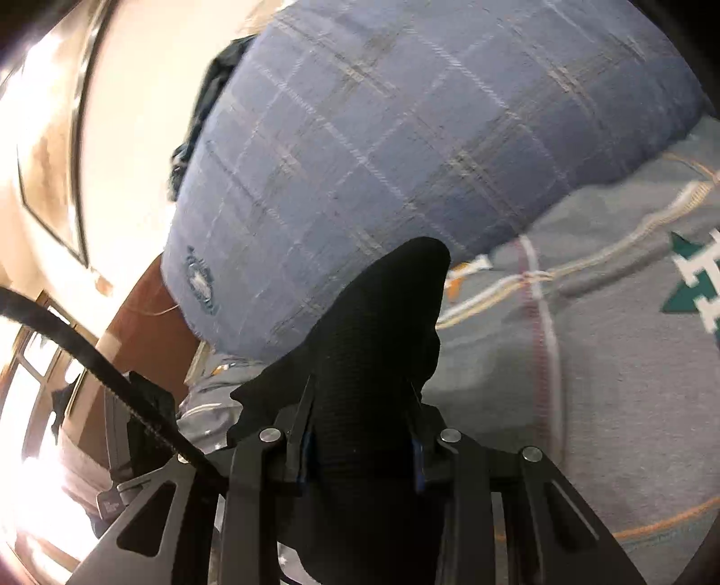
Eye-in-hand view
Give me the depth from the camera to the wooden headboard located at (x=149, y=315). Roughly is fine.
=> around 0.74 m
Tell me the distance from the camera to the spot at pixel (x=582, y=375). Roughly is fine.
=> around 0.13 m
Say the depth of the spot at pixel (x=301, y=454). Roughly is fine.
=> around 0.08 m
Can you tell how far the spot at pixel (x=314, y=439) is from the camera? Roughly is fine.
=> around 0.09 m
